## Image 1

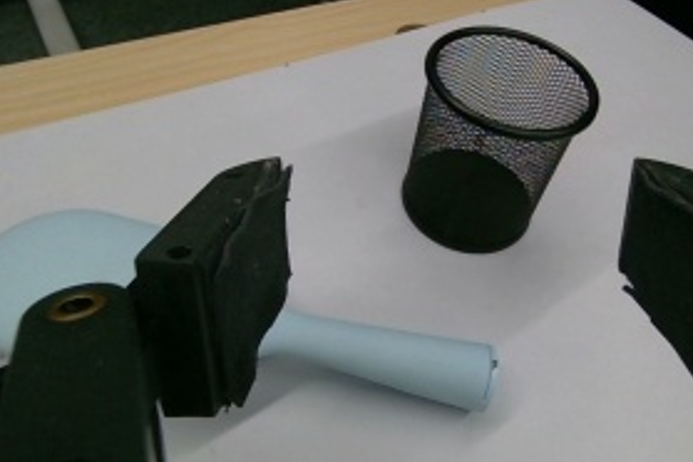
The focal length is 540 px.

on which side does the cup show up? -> right
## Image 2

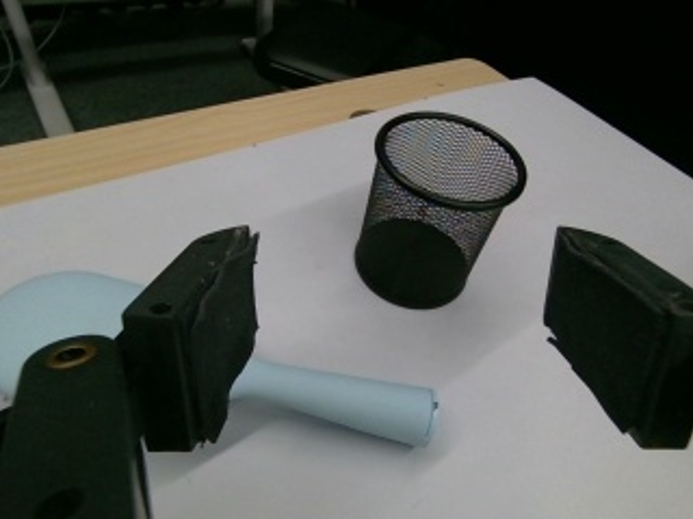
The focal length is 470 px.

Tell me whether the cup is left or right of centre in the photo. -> right
